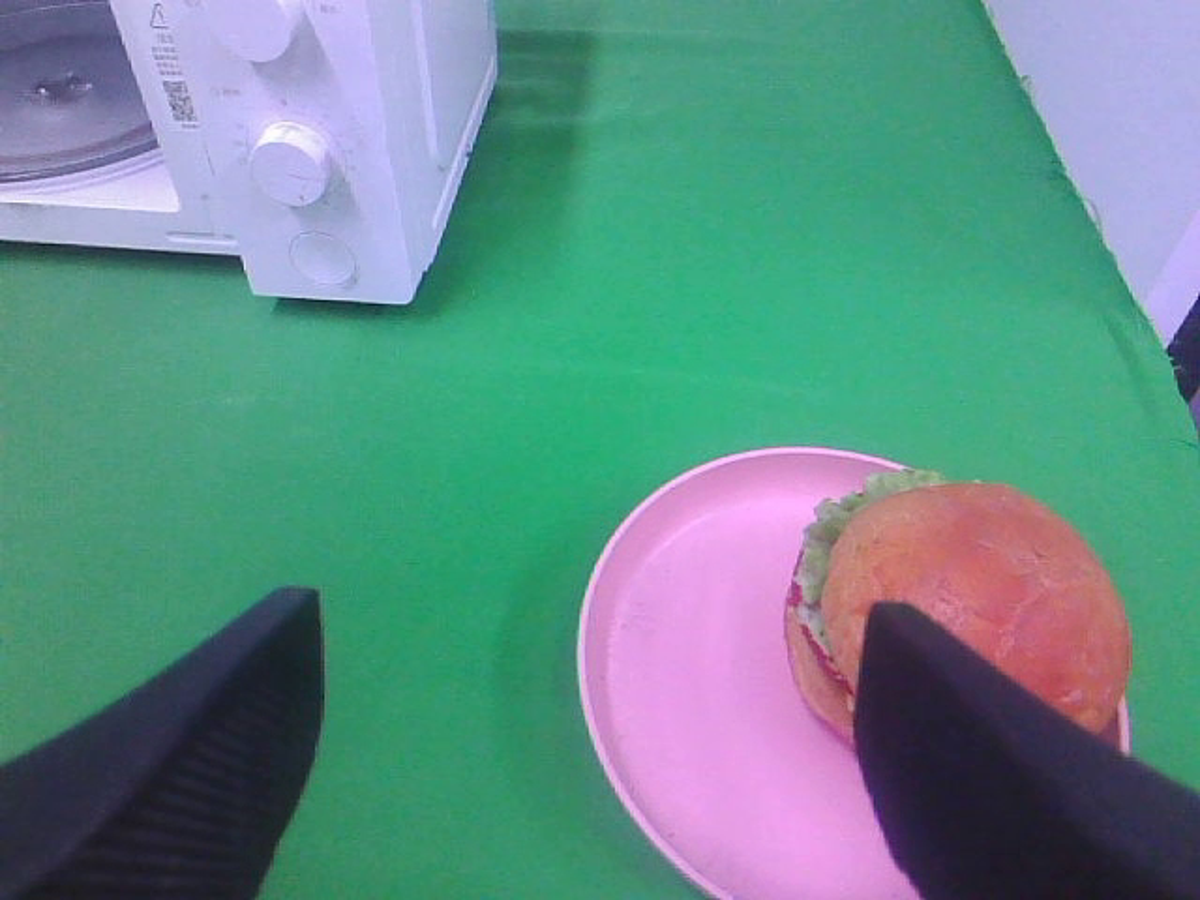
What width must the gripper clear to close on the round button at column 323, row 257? about 3.5 centimeters
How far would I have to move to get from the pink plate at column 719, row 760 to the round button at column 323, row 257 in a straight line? about 33.2 centimeters
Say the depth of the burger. about 29.9 centimeters
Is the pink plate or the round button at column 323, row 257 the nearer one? the pink plate
